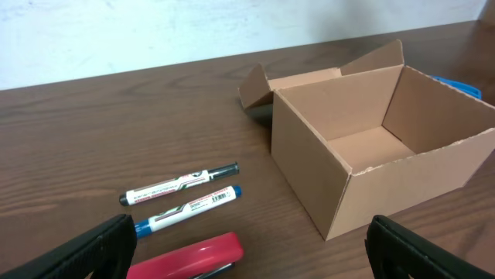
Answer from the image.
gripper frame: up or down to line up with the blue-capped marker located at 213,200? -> down
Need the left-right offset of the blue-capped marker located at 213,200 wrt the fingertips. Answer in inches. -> left: 1.5 inches
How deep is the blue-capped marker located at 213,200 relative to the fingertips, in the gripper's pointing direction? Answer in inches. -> 5.7 inches
